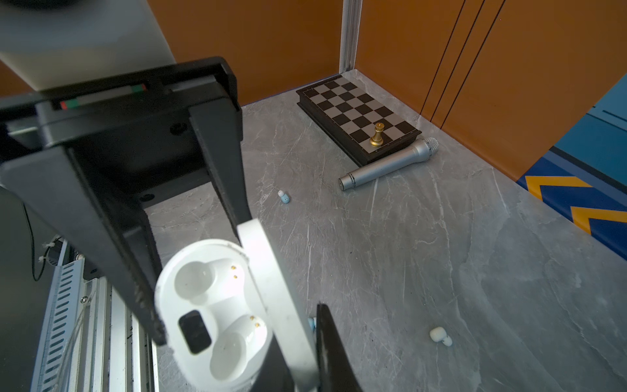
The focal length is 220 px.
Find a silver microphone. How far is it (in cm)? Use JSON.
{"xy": [386, 162], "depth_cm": 46.0}
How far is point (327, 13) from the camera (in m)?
0.679
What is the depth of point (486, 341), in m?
0.301
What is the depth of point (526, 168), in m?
0.454
